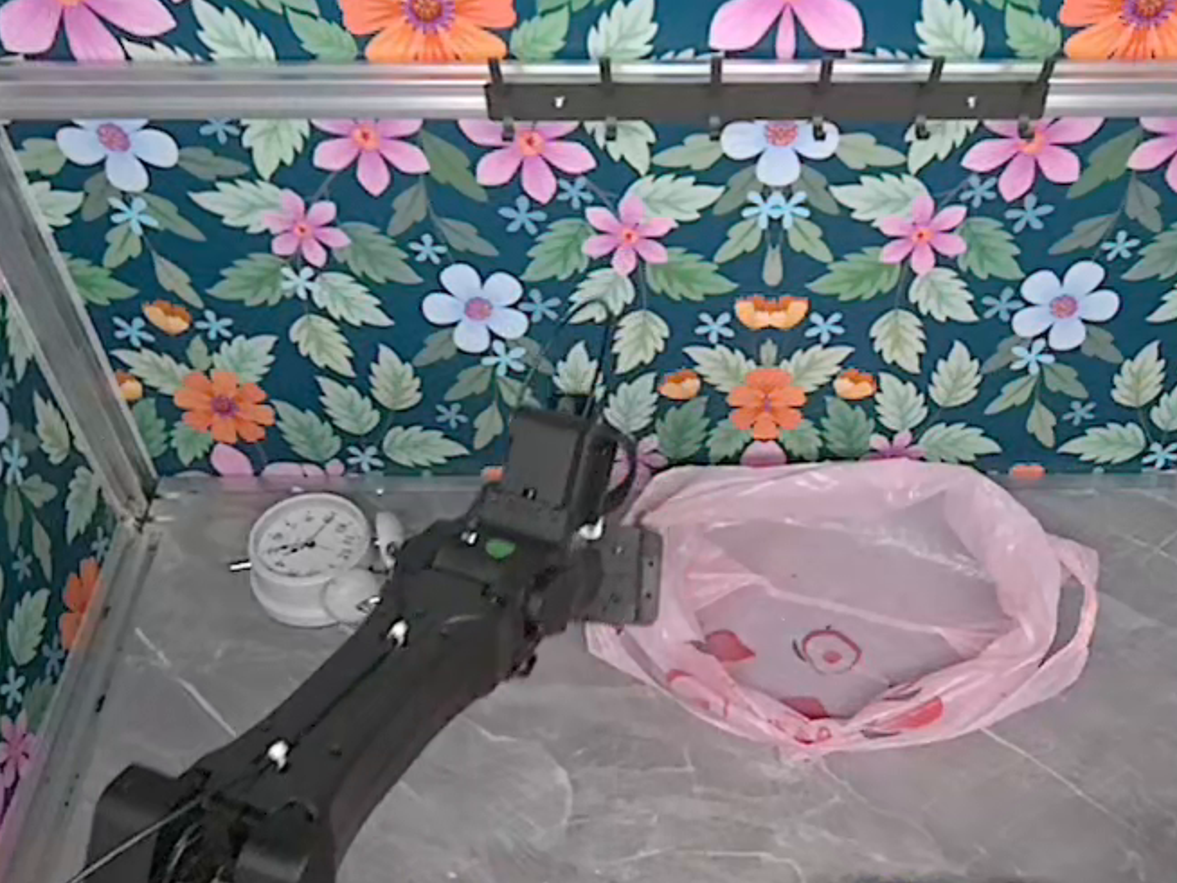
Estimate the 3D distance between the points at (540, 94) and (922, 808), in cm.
59.5
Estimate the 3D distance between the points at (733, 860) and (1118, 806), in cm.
30.3
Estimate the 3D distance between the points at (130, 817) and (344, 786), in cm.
8.4
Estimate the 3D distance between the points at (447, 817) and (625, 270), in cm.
46.8
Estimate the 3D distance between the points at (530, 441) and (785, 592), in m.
0.470
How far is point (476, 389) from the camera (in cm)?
118.9
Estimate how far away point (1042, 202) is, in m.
1.048
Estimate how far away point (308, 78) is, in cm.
95.5
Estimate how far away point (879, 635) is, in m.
1.125
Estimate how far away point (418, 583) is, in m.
0.652
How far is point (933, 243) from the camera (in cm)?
108.0
